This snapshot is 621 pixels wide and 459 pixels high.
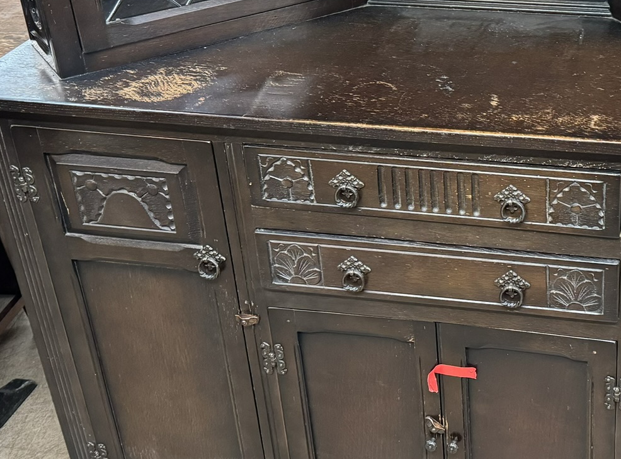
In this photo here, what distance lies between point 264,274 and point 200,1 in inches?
23.1

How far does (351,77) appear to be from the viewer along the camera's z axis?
6.48 ft

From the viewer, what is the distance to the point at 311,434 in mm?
2222

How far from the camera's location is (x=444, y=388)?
205 cm

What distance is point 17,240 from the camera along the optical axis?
2194 mm

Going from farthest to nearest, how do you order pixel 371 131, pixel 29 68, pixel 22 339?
pixel 22 339, pixel 29 68, pixel 371 131

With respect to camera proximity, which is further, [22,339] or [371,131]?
[22,339]

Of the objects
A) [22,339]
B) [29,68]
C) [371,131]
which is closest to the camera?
[371,131]

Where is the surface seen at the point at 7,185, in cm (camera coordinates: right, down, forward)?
(-59, -9, 213)

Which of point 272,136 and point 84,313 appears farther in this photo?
point 84,313

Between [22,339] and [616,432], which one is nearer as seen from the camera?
[616,432]

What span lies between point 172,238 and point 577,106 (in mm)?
827

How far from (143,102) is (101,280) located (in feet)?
1.43

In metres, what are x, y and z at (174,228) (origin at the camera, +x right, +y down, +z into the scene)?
(-0.26, 0.00, 2.05)

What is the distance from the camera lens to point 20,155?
2.09m

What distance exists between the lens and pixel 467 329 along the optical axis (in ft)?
6.43

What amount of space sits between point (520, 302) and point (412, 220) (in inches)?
9.7

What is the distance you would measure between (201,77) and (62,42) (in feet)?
0.89

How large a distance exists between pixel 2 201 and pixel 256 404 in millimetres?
659

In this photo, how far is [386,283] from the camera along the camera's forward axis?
195 cm

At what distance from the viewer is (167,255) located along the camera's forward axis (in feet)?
6.85

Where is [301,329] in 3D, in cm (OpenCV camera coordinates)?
(-1, 20, 209)

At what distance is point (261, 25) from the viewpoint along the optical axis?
2.21 metres
